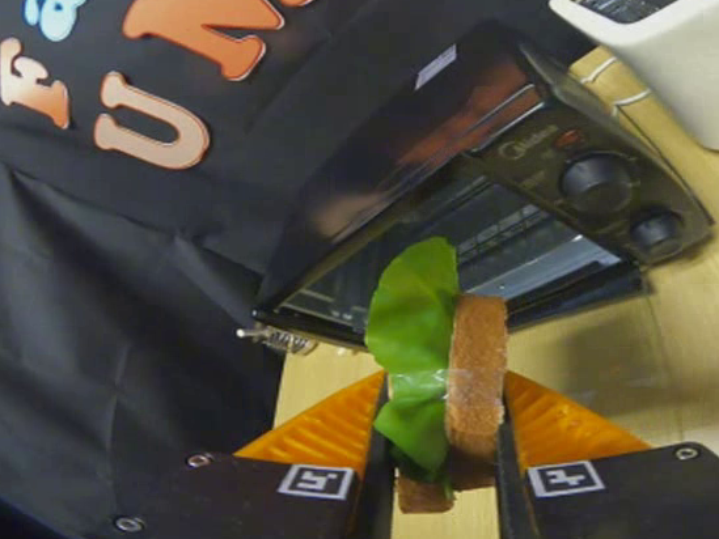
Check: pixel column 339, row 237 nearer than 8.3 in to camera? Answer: no
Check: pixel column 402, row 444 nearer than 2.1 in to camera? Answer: no
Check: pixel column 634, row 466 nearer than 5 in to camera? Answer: yes
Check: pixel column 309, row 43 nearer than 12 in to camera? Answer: no
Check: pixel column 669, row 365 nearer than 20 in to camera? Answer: yes
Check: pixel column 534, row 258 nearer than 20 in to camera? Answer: yes
